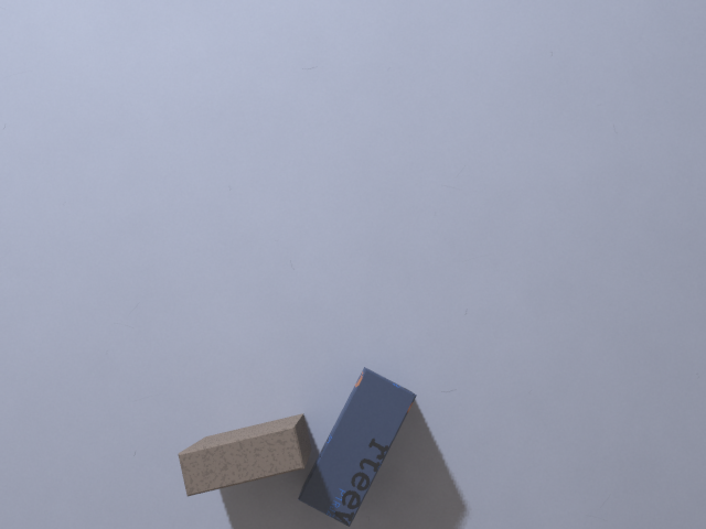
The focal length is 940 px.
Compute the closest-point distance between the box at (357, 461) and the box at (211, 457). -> 5 mm
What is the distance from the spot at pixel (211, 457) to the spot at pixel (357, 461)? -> 79 mm
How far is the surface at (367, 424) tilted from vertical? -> 90°
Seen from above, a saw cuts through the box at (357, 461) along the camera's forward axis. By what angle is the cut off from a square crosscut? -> 62°
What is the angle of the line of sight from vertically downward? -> 5°
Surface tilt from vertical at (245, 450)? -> 90°
